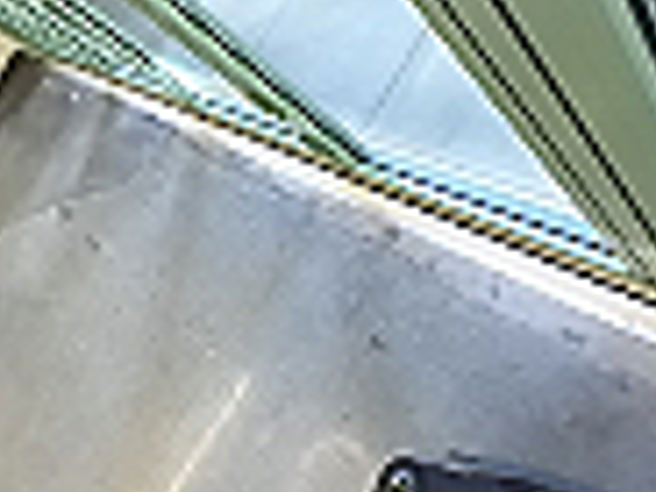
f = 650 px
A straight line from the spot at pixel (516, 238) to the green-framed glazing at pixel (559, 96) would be 0.76 metres long.
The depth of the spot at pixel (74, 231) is 2.67 metres.
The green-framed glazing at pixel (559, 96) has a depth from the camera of 0.62 metres.
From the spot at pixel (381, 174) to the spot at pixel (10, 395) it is 1.76 metres.
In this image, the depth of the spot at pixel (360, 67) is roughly 1.94 metres.
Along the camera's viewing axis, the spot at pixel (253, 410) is 1.65 metres out.
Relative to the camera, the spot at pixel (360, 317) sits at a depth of 1.55 metres.
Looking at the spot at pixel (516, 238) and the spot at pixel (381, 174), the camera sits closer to the spot at pixel (516, 238).
